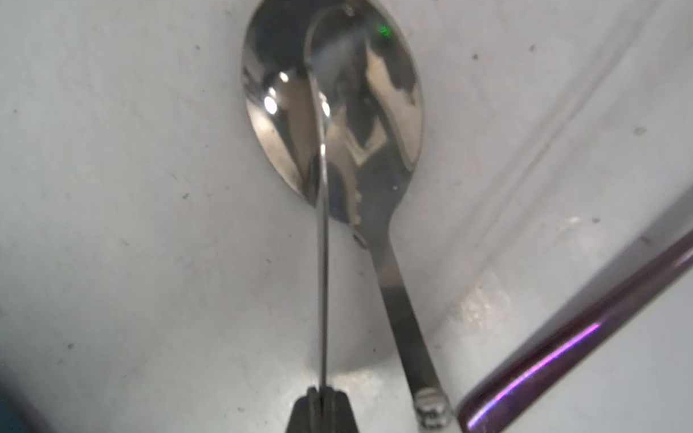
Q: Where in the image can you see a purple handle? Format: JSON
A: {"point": [677, 269]}
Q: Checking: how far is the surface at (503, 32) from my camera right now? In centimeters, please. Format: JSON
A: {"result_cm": 8.2}
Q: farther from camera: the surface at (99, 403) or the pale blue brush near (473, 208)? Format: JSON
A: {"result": null}
